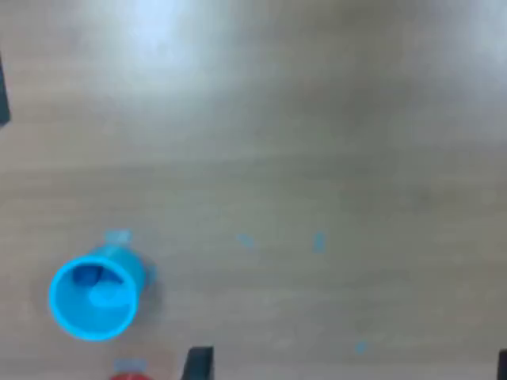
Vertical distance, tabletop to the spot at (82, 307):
3.6 cm
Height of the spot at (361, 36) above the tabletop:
0.0 cm
